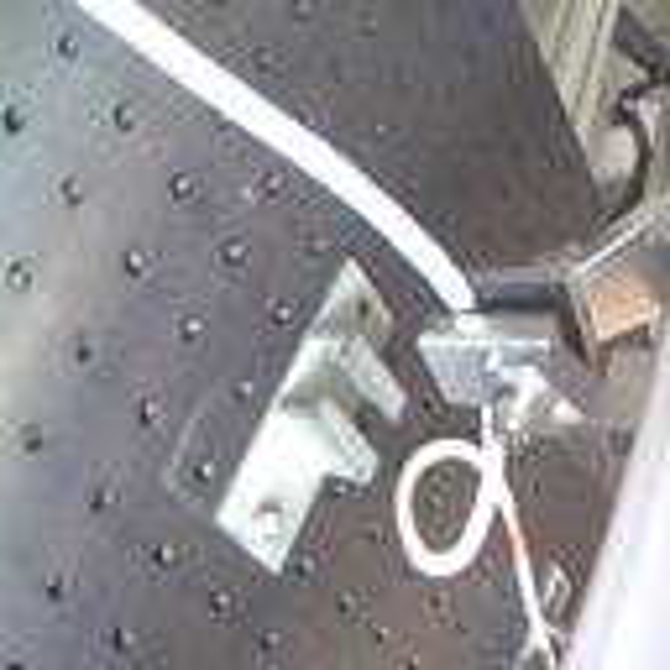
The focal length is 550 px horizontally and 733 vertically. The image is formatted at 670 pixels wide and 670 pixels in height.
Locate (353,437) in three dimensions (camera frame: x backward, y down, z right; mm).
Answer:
(-174, 25, 7)

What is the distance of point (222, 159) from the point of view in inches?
6.97

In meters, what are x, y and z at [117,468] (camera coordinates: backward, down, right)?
(-0.154, 0.030, -0.063)

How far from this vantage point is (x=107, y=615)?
0.492 feet

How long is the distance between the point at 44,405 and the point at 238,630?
0.086 m

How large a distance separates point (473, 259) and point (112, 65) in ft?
0.562

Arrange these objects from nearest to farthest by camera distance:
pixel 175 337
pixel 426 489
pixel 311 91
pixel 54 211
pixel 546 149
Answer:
1. pixel 54 211
2. pixel 175 337
3. pixel 311 91
4. pixel 426 489
5. pixel 546 149

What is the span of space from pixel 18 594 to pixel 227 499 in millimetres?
70

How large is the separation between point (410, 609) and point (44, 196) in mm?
187

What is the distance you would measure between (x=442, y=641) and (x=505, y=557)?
0.052 m

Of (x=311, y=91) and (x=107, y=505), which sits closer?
(x=107, y=505)

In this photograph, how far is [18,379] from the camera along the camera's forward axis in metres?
0.137

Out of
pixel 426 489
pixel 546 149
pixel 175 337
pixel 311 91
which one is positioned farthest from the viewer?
pixel 546 149

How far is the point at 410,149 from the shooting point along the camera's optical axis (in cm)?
22.9

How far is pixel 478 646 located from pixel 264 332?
0.168 meters

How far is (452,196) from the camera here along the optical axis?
245 mm

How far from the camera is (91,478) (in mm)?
149

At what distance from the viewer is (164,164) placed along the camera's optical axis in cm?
16.5

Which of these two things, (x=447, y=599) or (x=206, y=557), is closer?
(x=206, y=557)

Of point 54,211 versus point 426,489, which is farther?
point 426,489

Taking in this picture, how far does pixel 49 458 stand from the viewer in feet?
0.466

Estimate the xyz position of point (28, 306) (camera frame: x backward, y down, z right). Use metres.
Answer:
(-0.139, -0.006, -0.085)

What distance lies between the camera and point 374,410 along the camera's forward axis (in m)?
0.215
